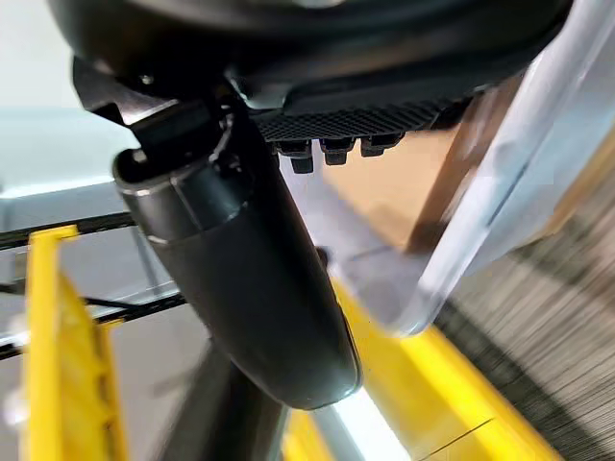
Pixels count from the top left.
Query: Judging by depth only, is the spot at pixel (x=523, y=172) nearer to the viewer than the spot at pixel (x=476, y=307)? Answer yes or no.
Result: yes
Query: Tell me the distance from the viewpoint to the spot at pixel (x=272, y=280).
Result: 6.5 cm
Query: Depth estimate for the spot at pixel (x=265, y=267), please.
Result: 6.3 cm
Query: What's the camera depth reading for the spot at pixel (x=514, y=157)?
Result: 16.3 cm
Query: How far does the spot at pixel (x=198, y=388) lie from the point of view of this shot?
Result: 8.8 cm
